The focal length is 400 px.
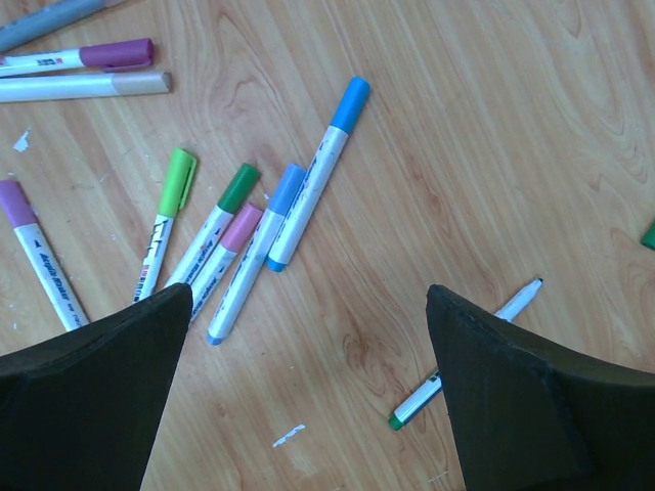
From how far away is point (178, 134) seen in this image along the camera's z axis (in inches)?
9.55

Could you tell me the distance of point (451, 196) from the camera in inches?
9.47

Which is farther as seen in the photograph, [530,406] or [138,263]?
[138,263]

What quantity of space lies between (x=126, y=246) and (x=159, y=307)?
15.2 centimetres

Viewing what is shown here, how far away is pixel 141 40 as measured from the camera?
227mm

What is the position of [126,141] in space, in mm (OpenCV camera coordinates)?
(-122, -63, 245)

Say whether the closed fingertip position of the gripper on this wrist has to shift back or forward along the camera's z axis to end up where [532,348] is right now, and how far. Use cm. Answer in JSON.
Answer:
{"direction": "back", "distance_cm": 6.3}

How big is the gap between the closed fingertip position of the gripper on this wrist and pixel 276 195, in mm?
101

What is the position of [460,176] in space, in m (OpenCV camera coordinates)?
(0.081, -0.040, 0.239)

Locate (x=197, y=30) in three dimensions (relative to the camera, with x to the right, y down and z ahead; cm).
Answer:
(-7.6, -12.7, 23.5)

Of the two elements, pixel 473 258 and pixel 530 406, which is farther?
pixel 473 258

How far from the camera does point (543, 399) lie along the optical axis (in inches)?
2.79

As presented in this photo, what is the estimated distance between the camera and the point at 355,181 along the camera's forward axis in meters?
0.242

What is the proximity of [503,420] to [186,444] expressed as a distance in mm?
244

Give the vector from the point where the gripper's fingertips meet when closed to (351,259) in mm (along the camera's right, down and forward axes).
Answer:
(23, -9, 99)

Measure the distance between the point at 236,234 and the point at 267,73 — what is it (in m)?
0.098

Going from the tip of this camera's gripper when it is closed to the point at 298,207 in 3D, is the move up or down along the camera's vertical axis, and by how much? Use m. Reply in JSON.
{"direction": "up", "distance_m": 0.041}

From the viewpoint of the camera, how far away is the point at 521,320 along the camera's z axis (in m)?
0.248

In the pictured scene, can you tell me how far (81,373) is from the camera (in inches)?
3.28

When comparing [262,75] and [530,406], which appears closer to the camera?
[530,406]

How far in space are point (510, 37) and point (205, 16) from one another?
0.586 ft

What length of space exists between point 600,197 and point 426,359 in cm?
14.4

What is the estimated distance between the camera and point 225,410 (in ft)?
0.864

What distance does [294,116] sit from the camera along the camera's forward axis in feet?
0.783

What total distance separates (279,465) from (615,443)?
254 mm
